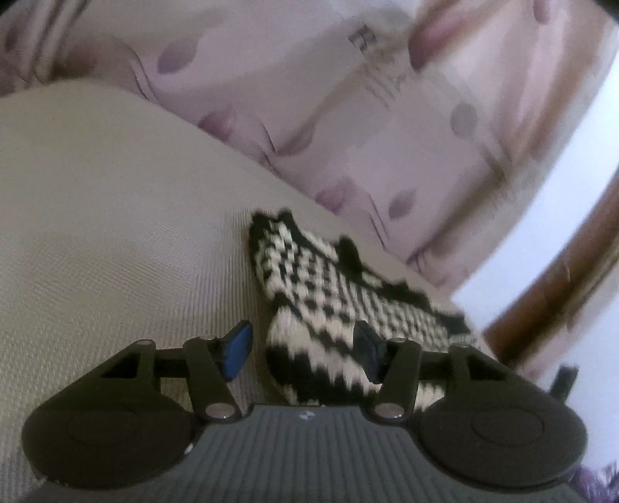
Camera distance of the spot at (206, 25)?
304mm
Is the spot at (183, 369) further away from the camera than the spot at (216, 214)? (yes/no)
no
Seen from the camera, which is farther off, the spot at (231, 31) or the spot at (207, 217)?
the spot at (231, 31)
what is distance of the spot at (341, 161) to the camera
491mm
